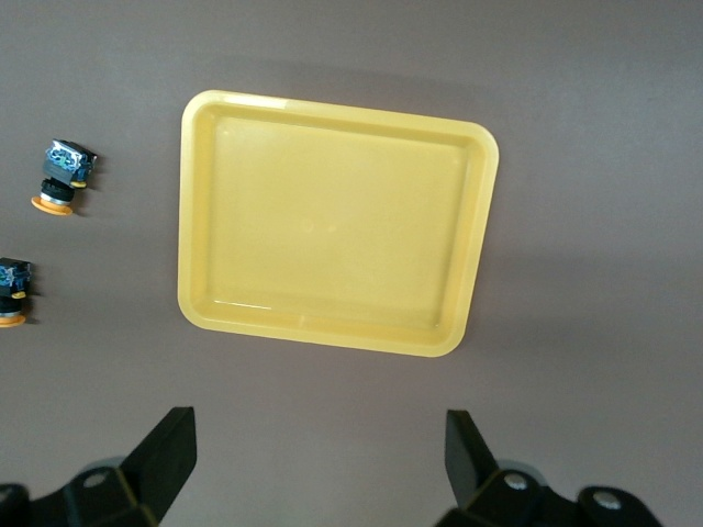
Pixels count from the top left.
Determine the distance from pixel <483, 32> to the yellow tray @ <317, 329>. -> 370 mm.
If I'm looking through this camera, how far away is the yellow tray @ <317, 329>? -> 500 mm.
Given pixel <241, 46> and pixel <586, 389>, return the one closer to the camera. -> Pixel <241, 46>.
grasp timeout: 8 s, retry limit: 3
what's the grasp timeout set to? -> 8 s
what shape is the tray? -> rectangle with rounded corners
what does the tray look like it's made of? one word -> plastic
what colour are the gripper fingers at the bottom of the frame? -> The gripper fingers are black.
Give me the range from the camera to pixel <677, 77>. -> 444 mm.
